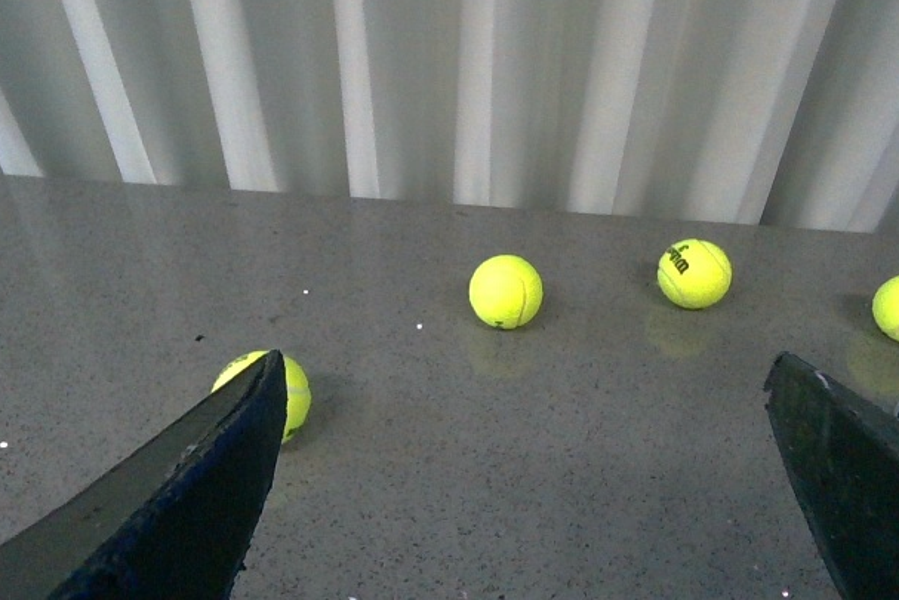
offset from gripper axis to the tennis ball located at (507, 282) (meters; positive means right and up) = 0.026, -0.214
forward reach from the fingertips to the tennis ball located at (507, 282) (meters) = 0.363
